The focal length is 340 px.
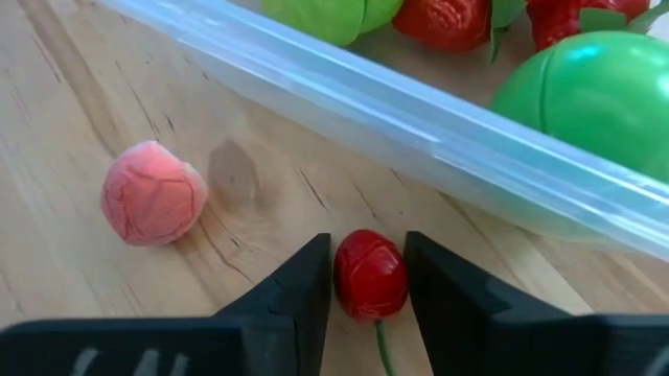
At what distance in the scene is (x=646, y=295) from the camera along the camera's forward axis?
10.3cm

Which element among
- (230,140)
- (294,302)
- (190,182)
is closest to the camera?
(294,302)

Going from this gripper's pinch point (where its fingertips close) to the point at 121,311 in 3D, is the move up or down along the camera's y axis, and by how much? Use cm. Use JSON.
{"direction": "down", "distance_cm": 2.1}

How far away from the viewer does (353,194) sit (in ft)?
0.375

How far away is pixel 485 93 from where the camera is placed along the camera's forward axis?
12.0cm

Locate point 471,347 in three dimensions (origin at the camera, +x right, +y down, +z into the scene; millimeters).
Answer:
(25, 30, 63)

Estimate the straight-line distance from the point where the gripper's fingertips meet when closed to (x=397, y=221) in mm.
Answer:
12

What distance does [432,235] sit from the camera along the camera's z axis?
110mm

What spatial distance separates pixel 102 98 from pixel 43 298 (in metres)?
0.073

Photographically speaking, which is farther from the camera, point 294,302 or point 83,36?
point 83,36

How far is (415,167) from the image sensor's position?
0.356 feet

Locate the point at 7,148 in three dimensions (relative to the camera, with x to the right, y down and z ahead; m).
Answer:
(-0.123, -0.015, 0.125)

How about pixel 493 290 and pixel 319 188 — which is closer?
pixel 493 290

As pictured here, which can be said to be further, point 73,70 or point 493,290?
point 73,70

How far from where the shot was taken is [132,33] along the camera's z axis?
0.135 metres

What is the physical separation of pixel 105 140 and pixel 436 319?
0.418ft

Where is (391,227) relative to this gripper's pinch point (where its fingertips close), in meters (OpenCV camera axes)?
(0.007, -0.006, 0.002)

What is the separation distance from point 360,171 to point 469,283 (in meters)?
0.056

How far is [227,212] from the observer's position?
115 mm

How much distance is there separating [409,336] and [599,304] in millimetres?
59

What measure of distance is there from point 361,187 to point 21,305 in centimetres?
11.8

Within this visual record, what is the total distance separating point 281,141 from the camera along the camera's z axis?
120 mm

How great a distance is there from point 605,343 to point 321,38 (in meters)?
0.098

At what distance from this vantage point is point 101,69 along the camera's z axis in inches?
5.17

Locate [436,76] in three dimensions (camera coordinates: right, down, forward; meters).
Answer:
(0.036, -0.041, 0.122)

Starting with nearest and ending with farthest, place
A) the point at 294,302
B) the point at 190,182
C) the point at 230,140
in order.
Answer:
the point at 294,302
the point at 190,182
the point at 230,140

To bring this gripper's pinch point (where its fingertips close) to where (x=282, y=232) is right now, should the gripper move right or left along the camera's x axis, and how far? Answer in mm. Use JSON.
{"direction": "left", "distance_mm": 29}
